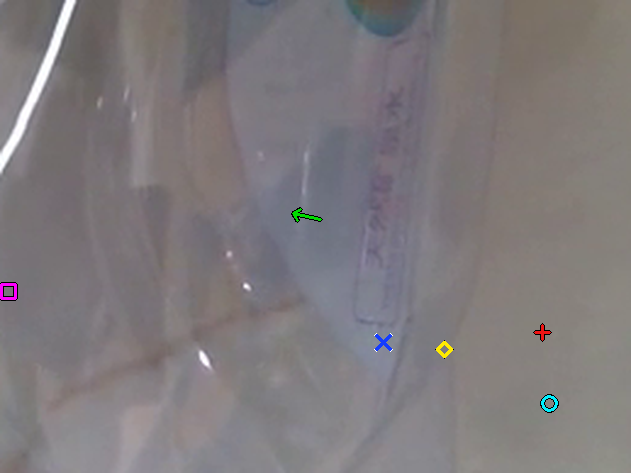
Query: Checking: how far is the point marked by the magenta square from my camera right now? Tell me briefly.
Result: 9.3 centimetres, roughly.
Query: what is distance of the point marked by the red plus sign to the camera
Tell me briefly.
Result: 9.3 centimetres or so.
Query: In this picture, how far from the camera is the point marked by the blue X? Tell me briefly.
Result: It's roughly 9.2 centimetres from the lens.
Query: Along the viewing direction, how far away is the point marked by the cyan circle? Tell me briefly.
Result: The camera is 9.3 centimetres from the point marked by the cyan circle.
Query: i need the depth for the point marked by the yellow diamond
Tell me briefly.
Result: Looks like 9.3 centimetres.
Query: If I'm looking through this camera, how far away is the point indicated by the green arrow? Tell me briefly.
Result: The point indicated by the green arrow sits about 9.2 centimetres away.
